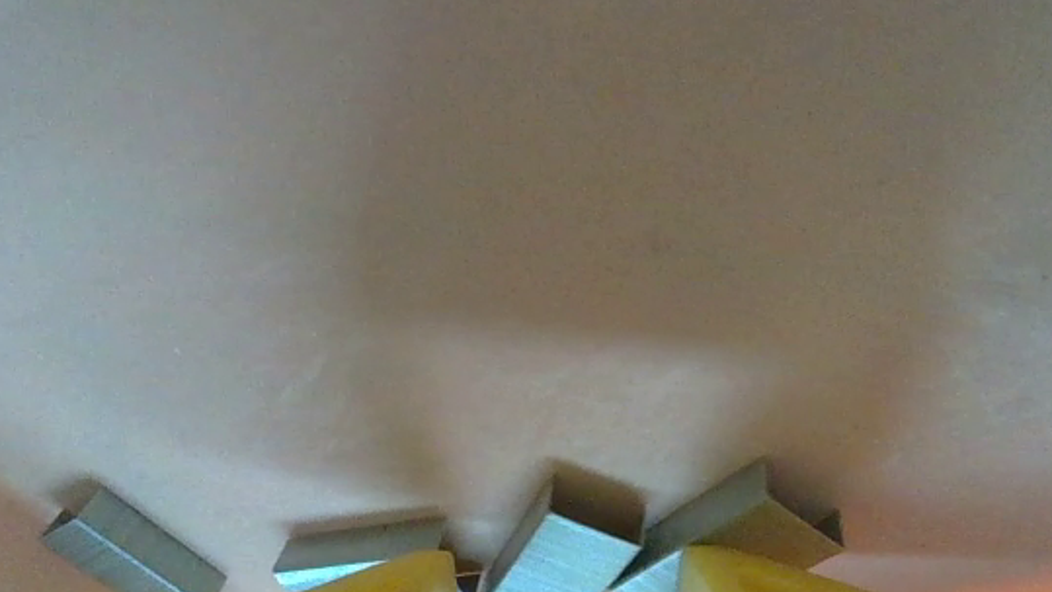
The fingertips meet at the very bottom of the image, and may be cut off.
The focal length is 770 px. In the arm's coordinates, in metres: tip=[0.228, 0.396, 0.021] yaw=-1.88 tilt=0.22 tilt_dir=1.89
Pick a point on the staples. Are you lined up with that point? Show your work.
Staples: at (555, 563)
Spot straight below the gripper: (572, 559)
Offset right in the picture ≈ -0.003 m
Offset up in the picture ≈ -0.002 m
Picture right, in the arm's axes = (cos(yaw), sin(yaw)) = (cos(-1.88), sin(-1.88)) = (-0.304, -0.953)
Picture up, in the arm's axes = (-sin(yaw), cos(yaw)) = (0.953, -0.304)
Move = offset right × picture right + offset up × picture up = -0.003 × (-0.304, -0.953) + (-0.002) × (0.953, -0.304) = (-0.001, 0.003) m
Goal = tip + move = (0.228, 0.396) + (-0.001, 0.003) = (0.227, 0.399) m
Distance to move = √((-0.001)² + 0.003²) = 0.003 m
Lined up (within 0.02 m)? 0.003 < 0.02, so yes
